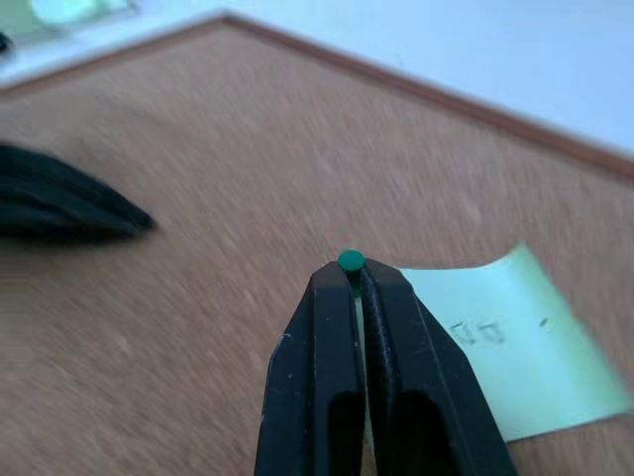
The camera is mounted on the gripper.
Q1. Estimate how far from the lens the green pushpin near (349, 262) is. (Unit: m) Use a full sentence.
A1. The camera is separated from the green pushpin near (349, 262) by 0.099 m.

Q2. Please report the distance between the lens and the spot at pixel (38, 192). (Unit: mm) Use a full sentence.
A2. The spot at pixel (38, 192) is at a depth of 150 mm.

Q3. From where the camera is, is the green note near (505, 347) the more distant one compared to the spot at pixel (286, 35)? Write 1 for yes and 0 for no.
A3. 0

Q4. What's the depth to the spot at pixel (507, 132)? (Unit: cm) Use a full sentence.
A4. Looking through the camera, the spot at pixel (507, 132) is about 19.7 cm away.

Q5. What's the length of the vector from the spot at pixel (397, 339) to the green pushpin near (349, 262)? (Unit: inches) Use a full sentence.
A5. In the real scene, the spot at pixel (397, 339) and the green pushpin near (349, 262) are separated by 1.4 in, point to point.

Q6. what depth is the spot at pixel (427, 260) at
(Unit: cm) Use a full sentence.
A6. In this image, the depth of the spot at pixel (427, 260) is roughly 14.1 cm.

